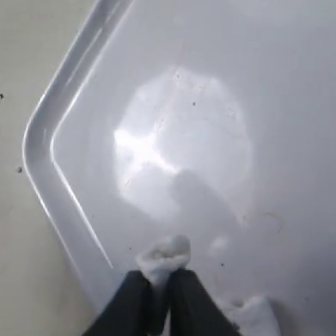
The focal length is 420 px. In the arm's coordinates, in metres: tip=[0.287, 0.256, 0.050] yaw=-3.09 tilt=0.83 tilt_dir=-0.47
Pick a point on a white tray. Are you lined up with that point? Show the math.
White tray: pixel (302, 129)
Going straight down, the gripper lands at: (264, 275)
Error right in the image ≈ 0.012 m
Error up in the image ≈ 0.056 m
Image right, in the arm's axes = (cos(yaw), sin(yaw)) = (cos(-3.09), sin(-3.09)) = (-0.999, -0.052)
Image up, in the arm's axes = (-sin(yaw), cos(yaw)) = (0.052, -0.999)
Move = error right × image right + error up × image up = 0.012 × (-0.999, -0.052) + 0.056 × (0.052, -0.999) = (-0.009, -0.057) m
Goal = tip + move = (0.287, 0.256) + (-0.009, -0.057) = (0.278, 0.199) m
Length of the move = √((-0.009)² + (-0.057)²) = 0.058 m
Lined up (within 0.02 m)? 0.058 ≥ 0.02, so no
